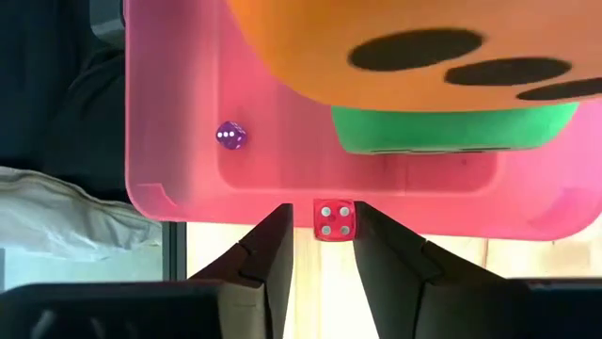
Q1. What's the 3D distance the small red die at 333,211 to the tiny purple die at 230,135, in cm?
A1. Looks like 11 cm.

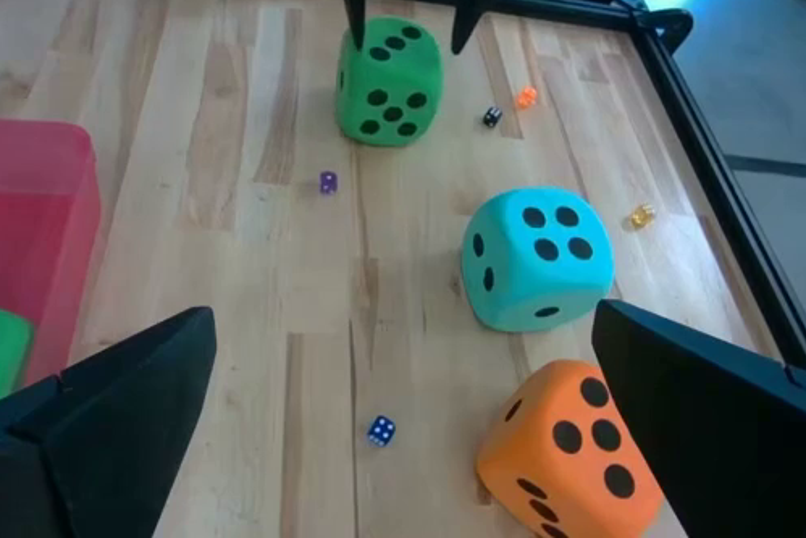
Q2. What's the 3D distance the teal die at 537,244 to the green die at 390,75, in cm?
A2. Looks like 17 cm.

